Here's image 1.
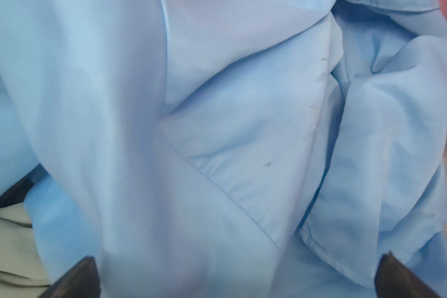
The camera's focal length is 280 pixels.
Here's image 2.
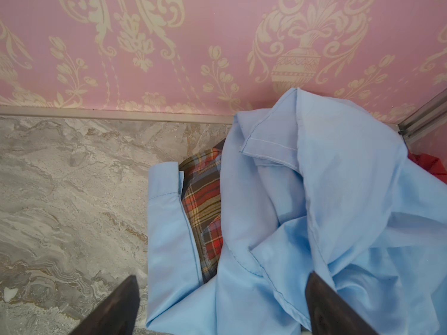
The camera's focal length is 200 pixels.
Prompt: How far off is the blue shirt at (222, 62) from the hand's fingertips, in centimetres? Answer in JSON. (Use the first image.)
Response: {"result_cm": 8.4}

